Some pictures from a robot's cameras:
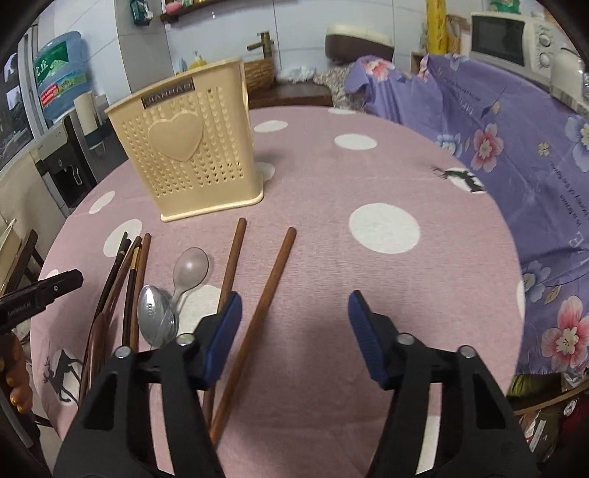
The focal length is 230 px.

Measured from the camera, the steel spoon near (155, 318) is 15.0 centimeters away.
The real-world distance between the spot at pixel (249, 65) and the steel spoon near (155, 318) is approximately 82.8 centimeters.
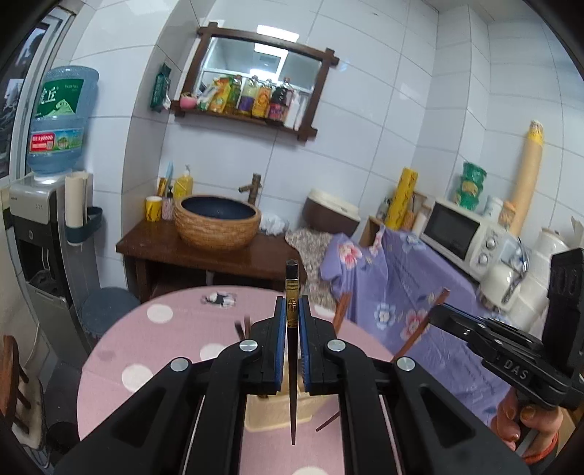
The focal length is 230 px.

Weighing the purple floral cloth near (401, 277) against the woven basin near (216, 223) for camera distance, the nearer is the woven basin.
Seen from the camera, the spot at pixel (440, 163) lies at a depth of 104.1 centimeters.
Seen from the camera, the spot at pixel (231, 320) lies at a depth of 55.5 centimeters.
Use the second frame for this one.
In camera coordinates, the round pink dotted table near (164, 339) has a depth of 42.2 centimeters.
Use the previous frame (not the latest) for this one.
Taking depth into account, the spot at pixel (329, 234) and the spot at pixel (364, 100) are 63.7 centimeters apart.
